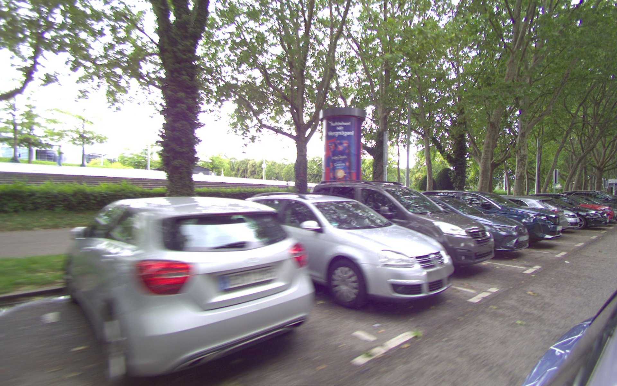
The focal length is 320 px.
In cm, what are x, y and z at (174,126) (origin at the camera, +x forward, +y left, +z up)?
(1315, 538, 249)

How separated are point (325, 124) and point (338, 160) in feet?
4.50

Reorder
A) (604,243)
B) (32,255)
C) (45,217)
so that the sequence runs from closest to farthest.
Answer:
(32,255) → (604,243) → (45,217)

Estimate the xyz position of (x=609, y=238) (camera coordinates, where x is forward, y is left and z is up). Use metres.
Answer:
(10.41, -9.97, -1.56)

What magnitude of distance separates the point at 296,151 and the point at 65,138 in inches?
1409

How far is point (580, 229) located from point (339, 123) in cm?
1115

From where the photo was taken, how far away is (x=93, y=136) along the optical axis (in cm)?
3597

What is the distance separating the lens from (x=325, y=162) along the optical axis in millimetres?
10977

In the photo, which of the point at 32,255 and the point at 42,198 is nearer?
the point at 32,255

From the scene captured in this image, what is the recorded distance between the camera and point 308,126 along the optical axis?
1759cm

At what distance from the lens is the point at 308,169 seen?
18.2 m

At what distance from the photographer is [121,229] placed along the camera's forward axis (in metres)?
3.08

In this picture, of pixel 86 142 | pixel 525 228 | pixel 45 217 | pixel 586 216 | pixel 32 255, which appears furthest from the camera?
pixel 86 142

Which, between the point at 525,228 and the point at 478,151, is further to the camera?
the point at 478,151

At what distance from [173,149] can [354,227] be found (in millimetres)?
10808

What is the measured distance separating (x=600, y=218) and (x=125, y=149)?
282 feet

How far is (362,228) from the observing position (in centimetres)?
462

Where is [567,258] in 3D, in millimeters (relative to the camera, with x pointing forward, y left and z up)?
(7292, -6022, -1514)

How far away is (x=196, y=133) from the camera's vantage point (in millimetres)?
14161

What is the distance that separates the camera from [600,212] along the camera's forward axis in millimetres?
13534

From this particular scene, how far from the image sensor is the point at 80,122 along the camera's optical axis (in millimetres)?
38026

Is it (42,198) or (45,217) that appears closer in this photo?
(45,217)

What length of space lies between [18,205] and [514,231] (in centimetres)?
1530
